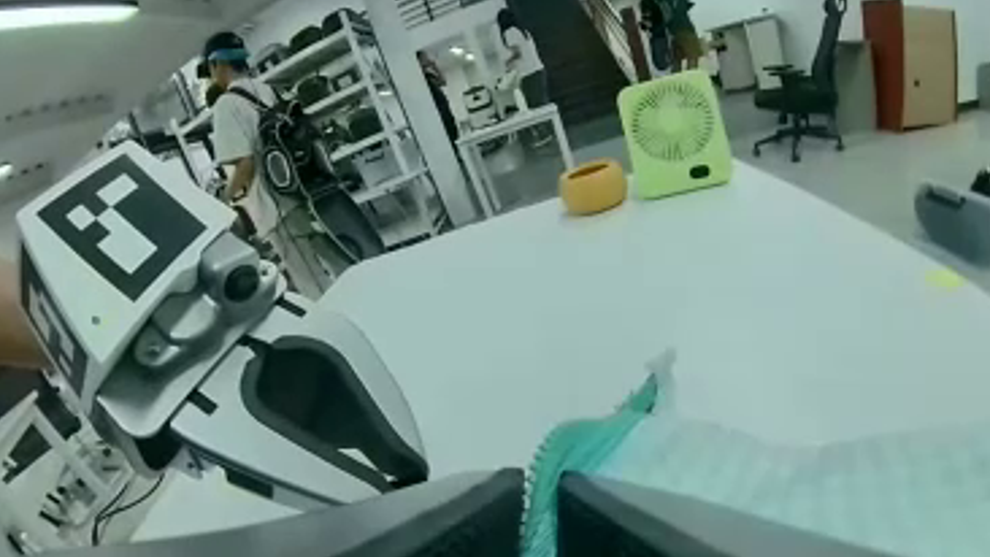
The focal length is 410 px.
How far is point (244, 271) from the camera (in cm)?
15.4
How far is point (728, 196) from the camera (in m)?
0.47
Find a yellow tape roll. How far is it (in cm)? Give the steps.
Location: (593, 187)
Opposite edges: (561, 196), (626, 179)
Span in pixels = √((626 - 561)² + (196 - 179)²) = 67 px
Real span ≈ 9.4 cm
Depth = focal length · real span / span in pixels = 410 · 9.4 / 67 = 57.5 cm
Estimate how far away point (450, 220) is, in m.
3.78
